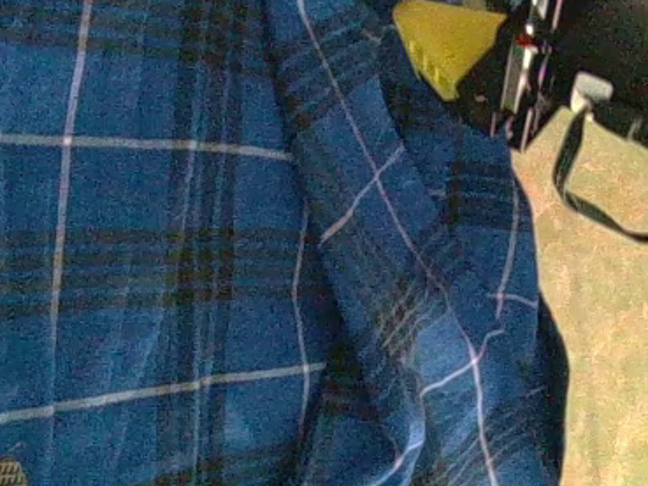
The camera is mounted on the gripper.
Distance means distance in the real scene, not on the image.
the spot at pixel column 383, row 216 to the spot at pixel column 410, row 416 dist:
4.2 inches
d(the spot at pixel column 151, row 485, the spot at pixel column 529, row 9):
9.9 inches
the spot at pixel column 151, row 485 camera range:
11.8 inches
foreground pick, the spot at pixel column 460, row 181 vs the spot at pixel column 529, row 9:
The spot at pixel column 529, row 9
